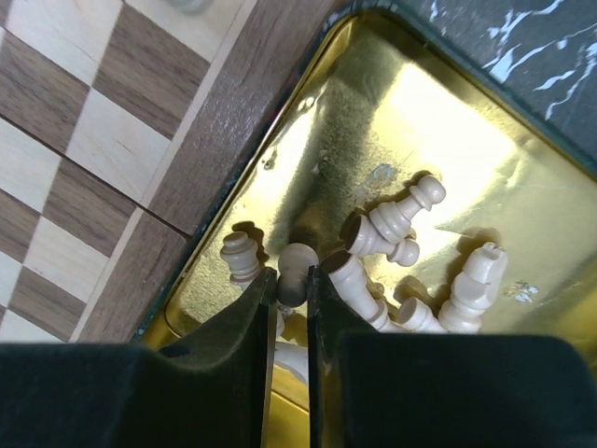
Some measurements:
- Estimate depth: the point at (x=161, y=117).
1: 0.135 m
2: 0.062 m
3: 0.295 m
- 1
- camera to the point at (x=245, y=209) distance pls
1: 0.167 m
2: 0.085 m
- 1
- Roughly how far is the point at (x=357, y=295) from the point at (x=320, y=94) in the actual scene?
1: 0.078 m
2: 0.145 m
3: 0.042 m
- 1
- Range to the point at (x=320, y=94)?
1: 0.068 m
2: 0.143 m
- 2
